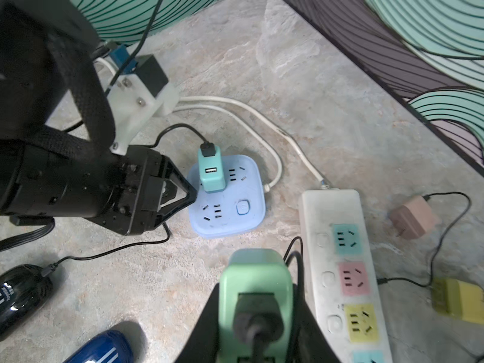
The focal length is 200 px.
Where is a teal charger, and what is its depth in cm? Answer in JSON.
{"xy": [211, 173], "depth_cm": 22.1}
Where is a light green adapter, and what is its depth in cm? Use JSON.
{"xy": [256, 275], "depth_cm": 7.2}
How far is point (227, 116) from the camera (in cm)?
32.8
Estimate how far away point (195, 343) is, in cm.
6.4
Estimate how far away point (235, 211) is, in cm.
25.2
